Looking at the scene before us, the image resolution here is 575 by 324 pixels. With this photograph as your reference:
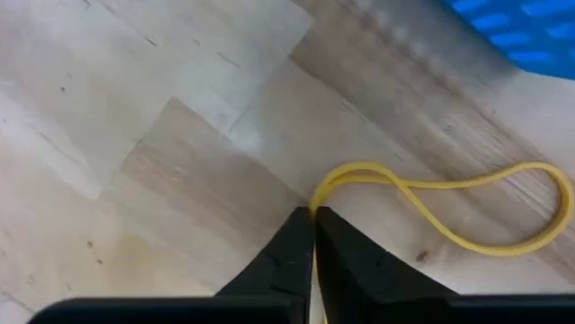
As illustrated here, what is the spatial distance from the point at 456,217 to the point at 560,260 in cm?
3.9

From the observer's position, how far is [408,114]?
0.339 feet

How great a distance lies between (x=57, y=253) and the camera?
10.9 centimetres

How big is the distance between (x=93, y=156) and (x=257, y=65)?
0.06 metres

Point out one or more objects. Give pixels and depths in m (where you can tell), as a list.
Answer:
- tabletop (110, 118): 0.103 m
- yellow band (447, 209)

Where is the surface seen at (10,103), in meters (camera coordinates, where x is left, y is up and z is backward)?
(0.083, 0.017, -0.102)

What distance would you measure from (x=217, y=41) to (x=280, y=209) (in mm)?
53

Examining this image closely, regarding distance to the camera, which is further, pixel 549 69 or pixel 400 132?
pixel 400 132

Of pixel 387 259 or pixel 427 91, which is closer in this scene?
pixel 387 259

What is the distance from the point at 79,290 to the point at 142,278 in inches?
0.86

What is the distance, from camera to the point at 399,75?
0.10m

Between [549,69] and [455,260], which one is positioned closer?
[549,69]

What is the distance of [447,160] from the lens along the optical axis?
0.10 metres

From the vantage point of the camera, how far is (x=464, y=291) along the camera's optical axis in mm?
112

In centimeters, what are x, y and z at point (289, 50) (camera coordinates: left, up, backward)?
(-0.1, 3.2, -10.0)

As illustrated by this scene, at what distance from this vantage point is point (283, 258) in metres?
0.07

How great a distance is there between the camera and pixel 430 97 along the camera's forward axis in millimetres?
103

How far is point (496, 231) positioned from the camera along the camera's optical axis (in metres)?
0.11
